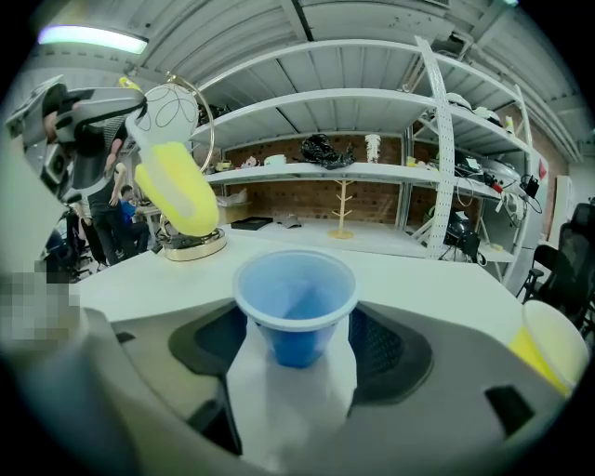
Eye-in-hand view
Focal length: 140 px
1. Tell which is farther away: point 345,217 or point 228,211.
Point 345,217.
2. quick check: point 174,180 or point 347,257 closer to cam?
Point 174,180.
3. Say the depth of point 204,142. In cm, please.
115.4 centimetres.
4. I'd like the distance from the camera to point 242,122. In cm, please.
87.4 centimetres.
